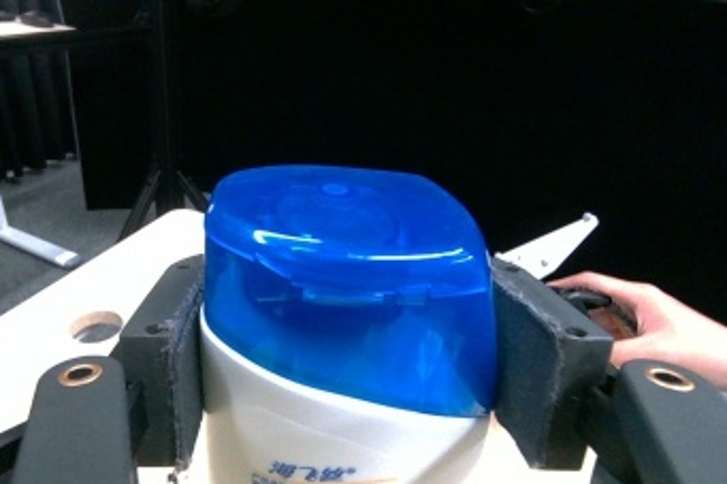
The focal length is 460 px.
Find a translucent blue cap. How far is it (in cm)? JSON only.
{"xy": [348, 291], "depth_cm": 6.8}
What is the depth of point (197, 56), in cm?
141.0
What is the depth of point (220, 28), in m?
1.331
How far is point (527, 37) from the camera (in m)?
0.974
